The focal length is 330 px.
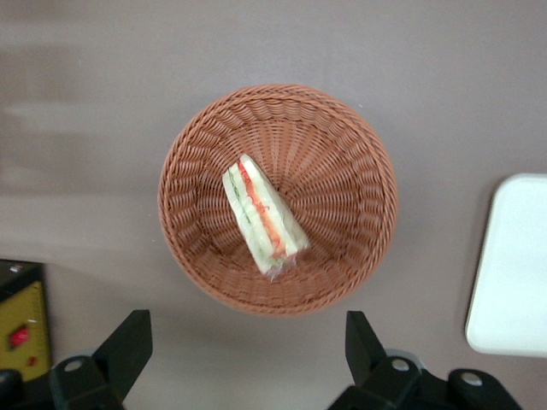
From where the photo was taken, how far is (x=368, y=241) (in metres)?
0.425

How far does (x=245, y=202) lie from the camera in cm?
38.2

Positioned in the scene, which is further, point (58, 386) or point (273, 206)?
point (273, 206)

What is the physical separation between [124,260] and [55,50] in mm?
295

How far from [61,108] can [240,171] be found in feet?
0.865

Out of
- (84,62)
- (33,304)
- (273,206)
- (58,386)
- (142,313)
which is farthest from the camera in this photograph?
(33,304)

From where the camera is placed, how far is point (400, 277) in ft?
1.576

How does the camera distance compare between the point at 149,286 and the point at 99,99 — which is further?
the point at 149,286

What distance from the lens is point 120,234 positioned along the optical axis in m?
0.484

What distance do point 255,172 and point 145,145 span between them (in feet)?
0.551

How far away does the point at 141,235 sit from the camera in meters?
0.483

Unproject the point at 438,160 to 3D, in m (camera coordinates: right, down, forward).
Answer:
(0.215, -0.065, 0.437)

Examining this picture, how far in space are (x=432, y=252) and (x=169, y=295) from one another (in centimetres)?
39.3

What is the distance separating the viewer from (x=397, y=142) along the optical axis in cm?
43.4

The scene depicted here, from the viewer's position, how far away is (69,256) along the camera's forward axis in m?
0.496

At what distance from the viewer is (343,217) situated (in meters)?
0.448

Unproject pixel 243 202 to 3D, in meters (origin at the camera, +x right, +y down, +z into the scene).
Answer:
(-0.038, -0.009, 0.384)

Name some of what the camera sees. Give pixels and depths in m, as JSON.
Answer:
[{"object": "rough woven wicker basket", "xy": [342, 153], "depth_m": 0.430}, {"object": "smooth matt plastic tray", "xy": [513, 274], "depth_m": 0.469}]
